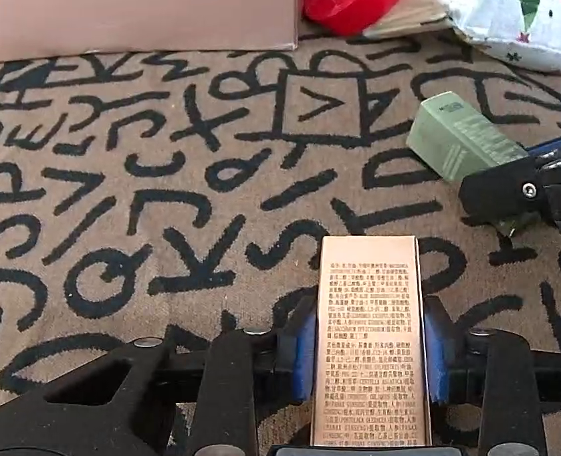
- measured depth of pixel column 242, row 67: 25.6 cm.
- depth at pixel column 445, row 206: 19.5 cm.
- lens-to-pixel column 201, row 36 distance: 25.9 cm.
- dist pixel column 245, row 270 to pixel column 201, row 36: 14.6 cm.
